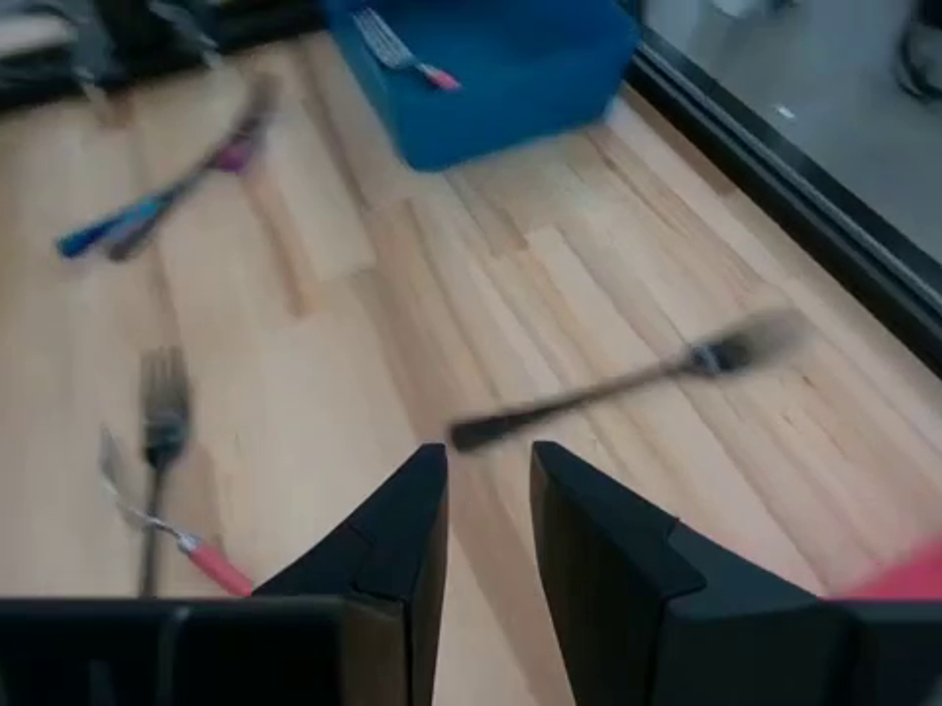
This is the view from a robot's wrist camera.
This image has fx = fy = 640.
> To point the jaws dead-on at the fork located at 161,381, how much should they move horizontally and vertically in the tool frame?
left by 17.2 centimeters and down by 8.8 centimeters
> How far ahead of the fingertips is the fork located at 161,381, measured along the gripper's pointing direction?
24.9 centimeters
